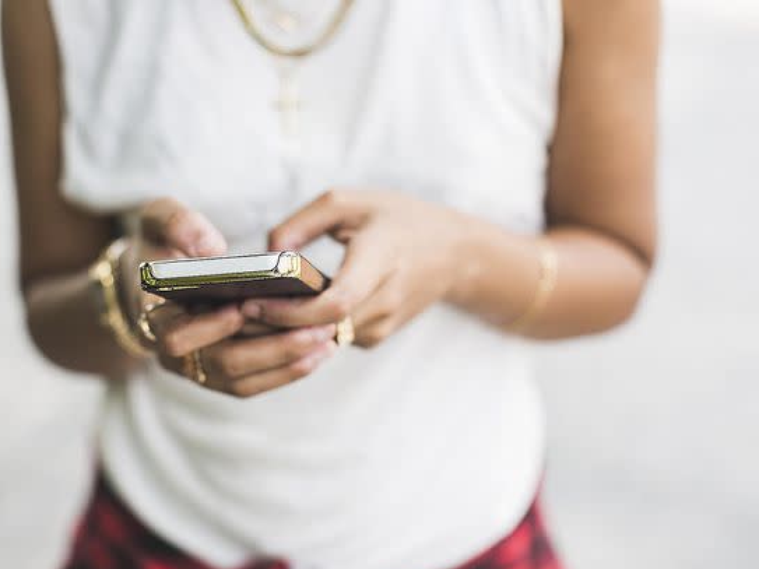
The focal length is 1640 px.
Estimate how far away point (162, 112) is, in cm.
93.5
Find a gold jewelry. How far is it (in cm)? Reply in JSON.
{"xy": [113, 301], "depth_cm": 94.2}
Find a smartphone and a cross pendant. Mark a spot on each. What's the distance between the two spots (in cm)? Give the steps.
Smartphone: pixel (232, 277), depth ≈ 72.1 cm
Cross pendant: pixel (288, 102), depth ≈ 92.9 cm
Difference across the image ≈ 10.4 cm
Depth difference = 92.9 − 72.1 = 20.8 cm
Total distance = √(difference across the image² + depth difference²) = √(10.4² + 20.8²) = 23.3 cm
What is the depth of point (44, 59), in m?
0.97
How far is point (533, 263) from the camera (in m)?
0.92
